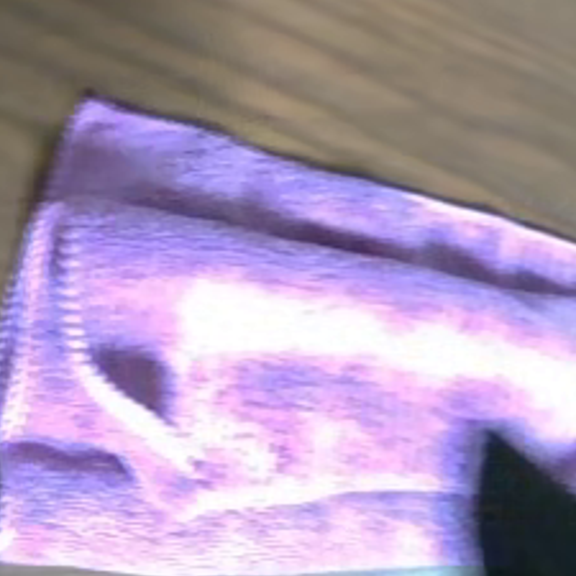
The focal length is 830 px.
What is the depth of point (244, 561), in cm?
22.7
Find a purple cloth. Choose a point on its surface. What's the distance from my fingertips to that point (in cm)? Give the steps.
Where the fingertips would meet: at (195, 462), depth ≈ 9.5 cm
Purple cloth: at (285, 323), depth ≈ 22.7 cm
Ahead = object depth − fingertip depth = 22.7 − 9.5 = 13.2 cm
Right of the fingertips ≈ 2.3 cm
Down from the fingertips ≈ 0.9 cm
Total distance = √(ahead² + right² + down²) = √(13.2² + 2.3² + 0.9²) = 13.4 cm
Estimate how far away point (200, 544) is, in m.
0.219
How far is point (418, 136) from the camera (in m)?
0.281
